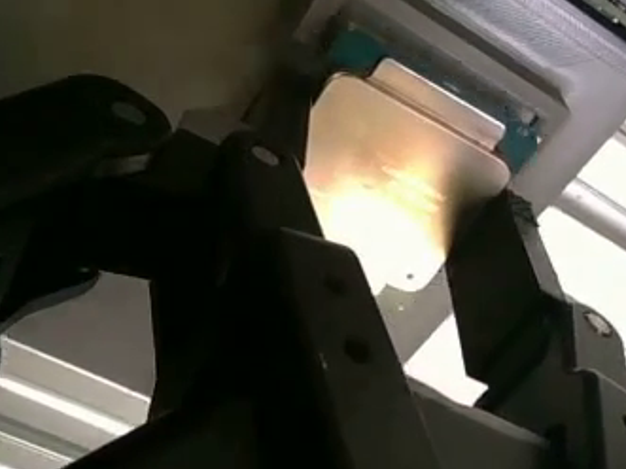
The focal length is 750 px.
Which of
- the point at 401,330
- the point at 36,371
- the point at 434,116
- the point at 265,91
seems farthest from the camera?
the point at 36,371

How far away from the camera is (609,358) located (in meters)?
0.110

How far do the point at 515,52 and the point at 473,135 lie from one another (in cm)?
2.6

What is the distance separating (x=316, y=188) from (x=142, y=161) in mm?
45

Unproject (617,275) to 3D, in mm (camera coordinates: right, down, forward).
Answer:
(82, 11, 197)

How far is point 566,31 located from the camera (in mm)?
133

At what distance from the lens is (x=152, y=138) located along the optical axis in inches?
4.38

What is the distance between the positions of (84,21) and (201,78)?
26 mm

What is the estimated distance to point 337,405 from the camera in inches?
2.77

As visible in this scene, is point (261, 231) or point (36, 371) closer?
point (261, 231)

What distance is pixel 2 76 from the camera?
6.49 inches

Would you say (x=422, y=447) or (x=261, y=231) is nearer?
(x=422, y=447)

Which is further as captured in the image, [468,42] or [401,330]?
[401,330]

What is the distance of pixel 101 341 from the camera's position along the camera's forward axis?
20.8cm

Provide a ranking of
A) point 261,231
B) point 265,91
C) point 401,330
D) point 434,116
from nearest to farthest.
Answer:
1. point 261,231
2. point 434,116
3. point 265,91
4. point 401,330

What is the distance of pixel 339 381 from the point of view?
0.241 ft

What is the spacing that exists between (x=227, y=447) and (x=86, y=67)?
0.113m

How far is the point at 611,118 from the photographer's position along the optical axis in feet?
0.533

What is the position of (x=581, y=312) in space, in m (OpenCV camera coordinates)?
(0.044, 0.013, 0.119)

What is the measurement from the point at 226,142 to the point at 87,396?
0.456ft

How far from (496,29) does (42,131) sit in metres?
0.096

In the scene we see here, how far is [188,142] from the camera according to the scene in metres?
0.119

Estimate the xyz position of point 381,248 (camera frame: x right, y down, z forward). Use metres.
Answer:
(0.014, 0.003, 0.153)
